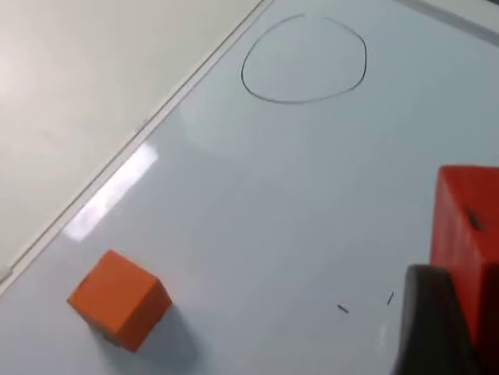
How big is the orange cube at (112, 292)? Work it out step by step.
True span ≈ 6.7 cm
Endpoints: (89, 274), (154, 325)
Apparent span = √((154 - 89)² + (325 - 274)²) = 83 px
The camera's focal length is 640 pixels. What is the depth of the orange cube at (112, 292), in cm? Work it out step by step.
Depth = focal length · true span / apparent span = 640 · 6.7 / 83 = 51.7 cm
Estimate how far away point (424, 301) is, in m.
0.100
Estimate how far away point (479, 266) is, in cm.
9.1
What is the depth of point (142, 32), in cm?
72.0
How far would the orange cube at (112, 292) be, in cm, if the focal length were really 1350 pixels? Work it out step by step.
Depth = focal length · true span / apparent span = 1350 · 6.7 / 83 = 109.0 cm
